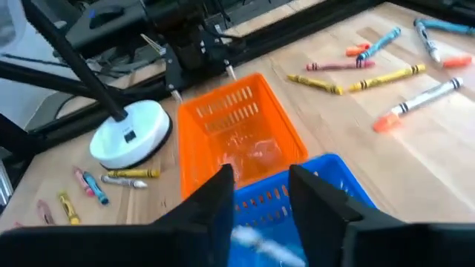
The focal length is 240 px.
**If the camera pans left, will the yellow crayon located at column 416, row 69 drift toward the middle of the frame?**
No

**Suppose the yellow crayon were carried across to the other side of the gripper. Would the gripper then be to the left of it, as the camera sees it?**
No

